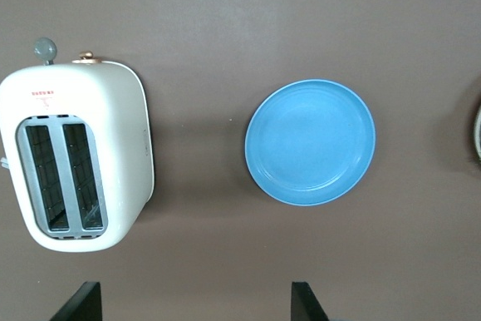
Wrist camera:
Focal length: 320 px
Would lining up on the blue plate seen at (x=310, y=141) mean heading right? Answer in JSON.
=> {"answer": true}
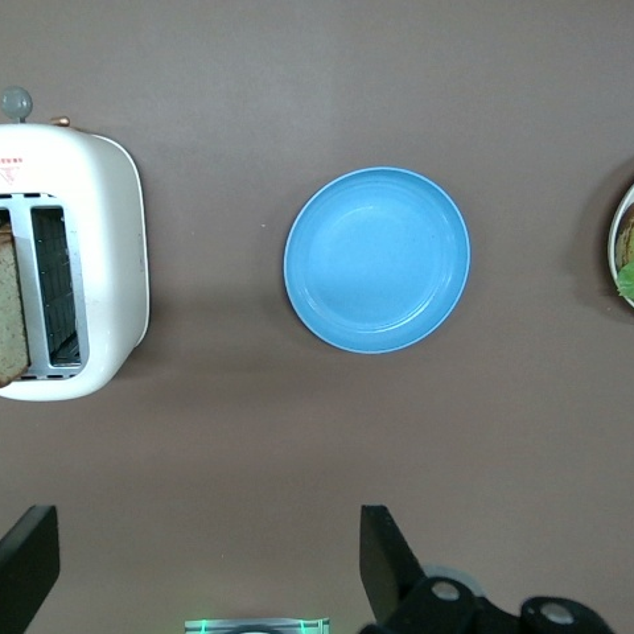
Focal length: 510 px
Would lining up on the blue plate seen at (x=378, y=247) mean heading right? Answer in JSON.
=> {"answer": true}
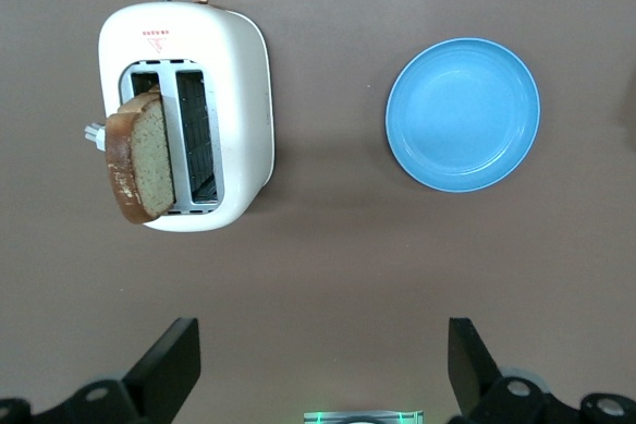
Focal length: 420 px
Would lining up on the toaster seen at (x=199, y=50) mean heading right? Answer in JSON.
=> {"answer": false}
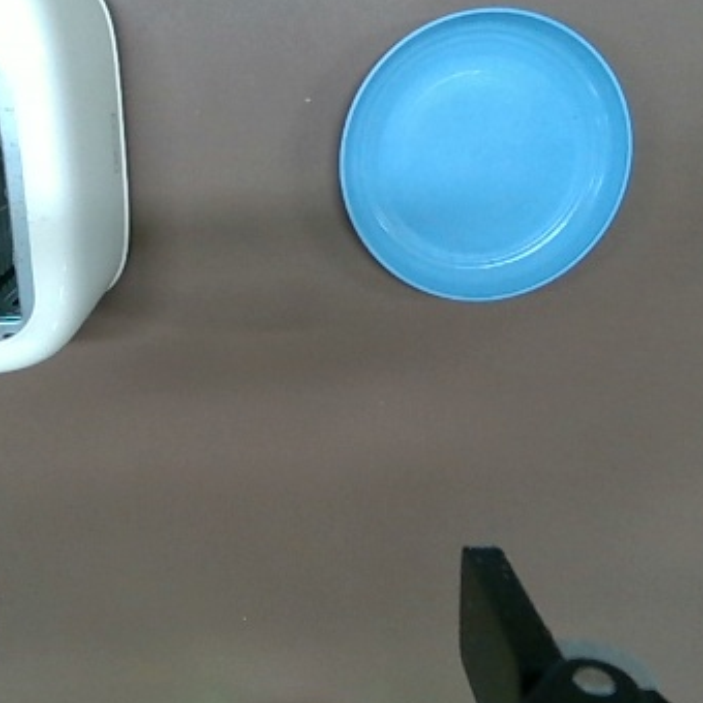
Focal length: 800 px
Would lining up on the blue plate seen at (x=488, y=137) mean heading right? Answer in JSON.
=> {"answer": true}
